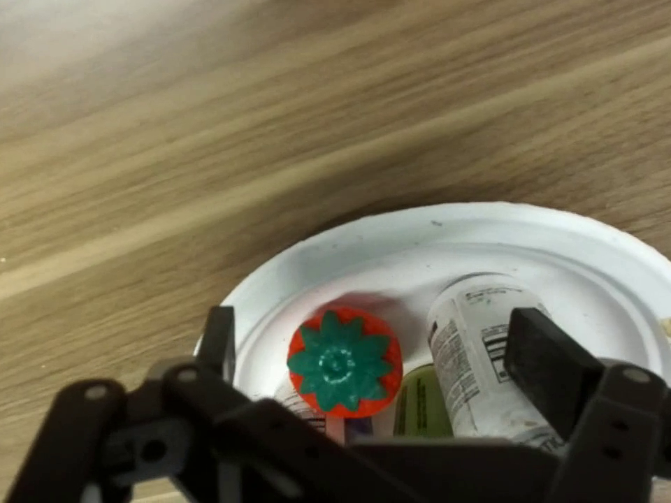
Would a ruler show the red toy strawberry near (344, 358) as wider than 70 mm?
nope

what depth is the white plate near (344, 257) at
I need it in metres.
Depth: 0.183 m.

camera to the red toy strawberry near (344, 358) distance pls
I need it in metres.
Approximately 0.203 m.

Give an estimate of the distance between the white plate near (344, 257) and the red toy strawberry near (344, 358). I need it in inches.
It comes to 1.8 in.

